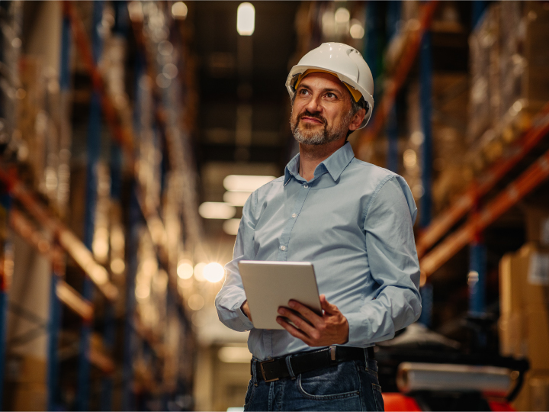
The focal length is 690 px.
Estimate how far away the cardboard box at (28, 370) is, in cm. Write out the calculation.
Edges: (5, 369), (46, 369)
Real span ≈ 34.4 cm
Apparent span = 46 − 5 = 41 px
Depth = focal length × real span / apparent span = 690 × 34.4 / 41 = 578.9 cm
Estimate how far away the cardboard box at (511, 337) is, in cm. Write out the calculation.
Edges: (515, 311), (518, 357)
Real span ≈ 32.0 cm
Apparent span = √((518 − 515)² + (357 − 311)²) = 46 px
Depth = focal length × real span / apparent span = 690 × 32.0 / 46 = 480.0 cm
